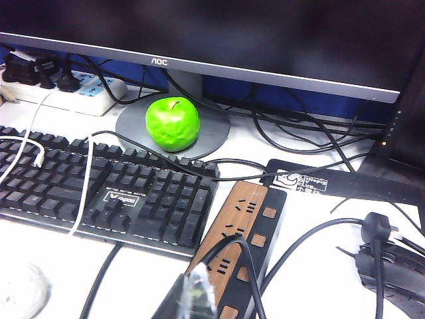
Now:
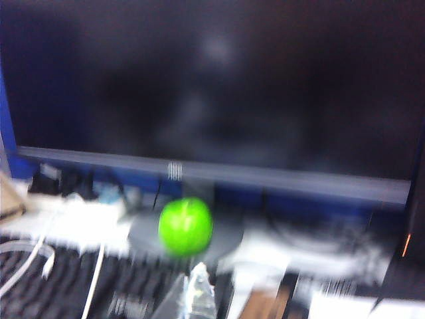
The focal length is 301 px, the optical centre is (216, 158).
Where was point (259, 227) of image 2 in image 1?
[244, 125]
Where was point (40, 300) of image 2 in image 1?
[37, 192]
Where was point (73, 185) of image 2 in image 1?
[50, 74]
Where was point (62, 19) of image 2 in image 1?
out of view
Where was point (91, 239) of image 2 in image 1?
[78, 132]
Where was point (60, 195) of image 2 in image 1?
[38, 85]
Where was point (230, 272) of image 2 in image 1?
[215, 168]
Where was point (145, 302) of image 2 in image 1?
[137, 195]
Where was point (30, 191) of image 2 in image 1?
[5, 80]
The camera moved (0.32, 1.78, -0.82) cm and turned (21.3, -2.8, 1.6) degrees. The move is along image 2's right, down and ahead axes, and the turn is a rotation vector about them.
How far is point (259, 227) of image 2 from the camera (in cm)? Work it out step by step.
Match in image 1: (244, 125)
Lens distortion: small
Corrected for the turn = (244, 125) rotated by (-21.3, 2.8, -1.6) degrees = (261, 238)
Disparity in y = 238 - 227 = 11 px
Pixels from centre = 238 - 158 = 80 px
Depth = (focal length * move down - pixels from centre * move ahead) / disparity = (301 * 1.78 - 80 * (-0.82)) / 11 = (535.78 - (-65.6)) / 11 = 601.38 / 11 = 54.7 cm
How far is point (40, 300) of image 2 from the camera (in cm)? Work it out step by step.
Match in image 1: (37, 192)
Lens distortion: small
Corrected for the turn = (37, 192) rotated by (-21.3, 2.8, -1.6) degrees = (39, 319)
Disparity in y = 319 - 300 = 19 px
Pixels from centre = 319 - 158 = 161 px
Depth = (focal length * move down - pixels from centre * move ahead) / disparity = (301 * 1.78 - 161 * (-0.82)) / 19 = (535.78 - (-132.02)) / 19 = 667.8 / 19 = 35.1 cm
